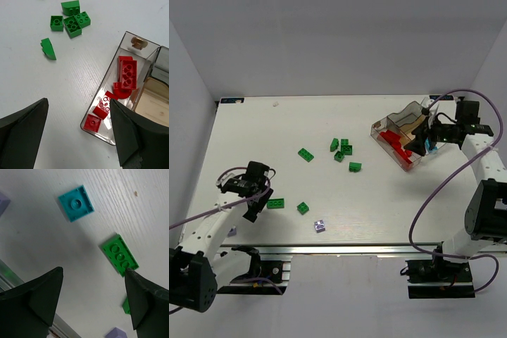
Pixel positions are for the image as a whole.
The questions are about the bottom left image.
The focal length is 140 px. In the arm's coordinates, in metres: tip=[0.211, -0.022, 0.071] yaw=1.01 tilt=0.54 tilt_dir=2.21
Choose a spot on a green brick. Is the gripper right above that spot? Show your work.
Green brick: at (120, 254)
Where the gripper would land: (86, 250)
Offset right in the image ≈ 0.049 m
Offset up in the image ≈ -0.005 m
Image right, in the arm's axes = (cos(yaw), sin(yaw)) = (cos(1.01), sin(1.01)) = (0.532, 0.847)
Image up, in the arm's axes = (-sin(yaw), cos(yaw)) = (-0.847, 0.532)
Move = offset right × image right + offset up × image up = 0.049 × (0.532, 0.847) + (-0.005) × (-0.847, 0.532) = (0.030, 0.039) m
New position = tip + move = (0.211, -0.022) + (0.030, 0.039) = (0.241, 0.017) m
Distance to move = √(0.030² + 0.039²) = 0.049 m
Lined up (within 0.02 m)? 0.049 ≥ 0.02, so no
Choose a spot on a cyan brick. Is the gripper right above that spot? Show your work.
Cyan brick: at (75, 203)
Where the gripper would land: (86, 250)
Offset right in the image ≈ -0.011 m
Offset up in the image ≈ 0.067 m
Image right, in the arm's axes = (cos(yaw), sin(yaw)) = (cos(1.01), sin(1.01)) = (0.532, 0.847)
Image up, in the arm's axes = (-sin(yaw), cos(yaw)) = (-0.847, 0.532)
Move = offset right × image right + offset up × image up = -0.011 × (0.532, 0.847) + 0.067 × (-0.847, 0.532) = (-0.063, 0.026) m
New position = tip + move = (0.211, -0.022) + (-0.063, 0.026) = (0.148, 0.004) m
Distance to move = √((-0.063)² + 0.026²) = 0.068 m
Lined up (within 0.02 m)? 0.068 ≥ 0.02, so no
